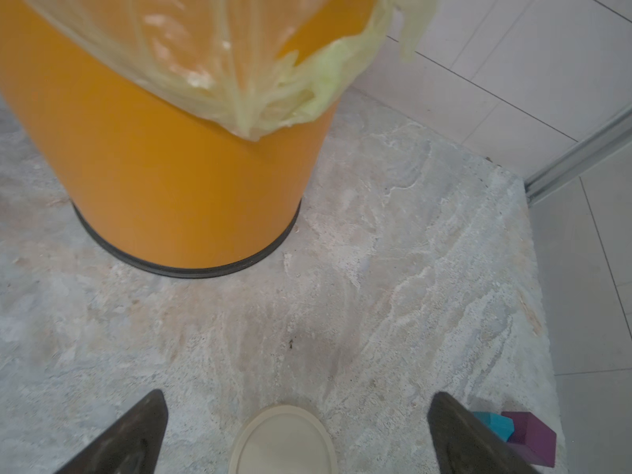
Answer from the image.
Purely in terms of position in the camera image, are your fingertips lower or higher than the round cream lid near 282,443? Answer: The fingertips are higher in the camera image.
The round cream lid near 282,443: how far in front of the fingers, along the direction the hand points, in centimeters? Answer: Looks like 5.8 cm.
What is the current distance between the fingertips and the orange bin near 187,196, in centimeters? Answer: 12.1 cm, roughly.
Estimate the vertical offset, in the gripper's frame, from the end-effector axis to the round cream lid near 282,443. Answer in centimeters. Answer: You'd move 12.8 cm down.
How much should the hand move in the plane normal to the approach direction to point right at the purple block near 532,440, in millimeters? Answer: Move 207 mm right and 161 mm down.
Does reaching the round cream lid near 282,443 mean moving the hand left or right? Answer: Easy: left.
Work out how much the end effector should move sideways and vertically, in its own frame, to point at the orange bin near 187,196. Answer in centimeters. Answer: The gripper should go 6.8 cm left and 4.3 cm up.
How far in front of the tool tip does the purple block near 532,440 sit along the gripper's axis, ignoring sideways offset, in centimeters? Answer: Close to 8.0 cm.
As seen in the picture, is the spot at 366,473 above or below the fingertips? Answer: The spot at 366,473 appears below the fingertips in the picture.
